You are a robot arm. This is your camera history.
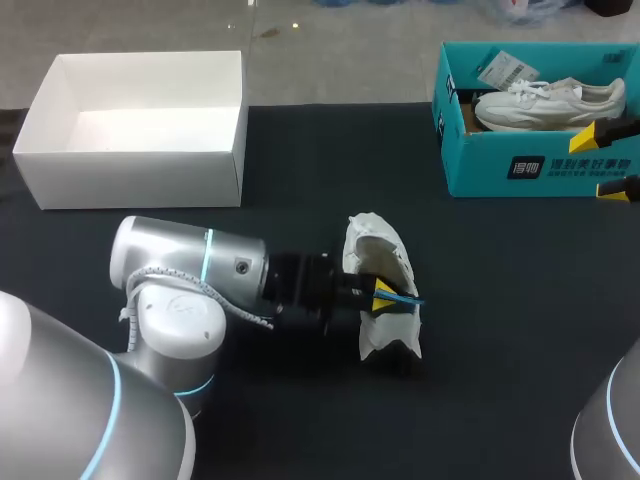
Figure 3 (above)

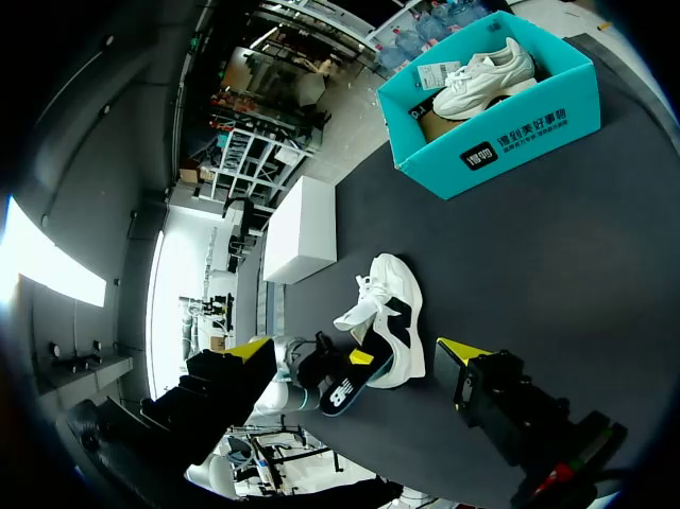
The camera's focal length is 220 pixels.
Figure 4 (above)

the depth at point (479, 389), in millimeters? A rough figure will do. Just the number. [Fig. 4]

58

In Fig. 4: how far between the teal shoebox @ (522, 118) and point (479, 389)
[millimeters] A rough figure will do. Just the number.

348

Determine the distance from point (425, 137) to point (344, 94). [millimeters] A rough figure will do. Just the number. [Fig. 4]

3442

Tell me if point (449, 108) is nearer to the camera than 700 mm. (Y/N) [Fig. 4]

Y

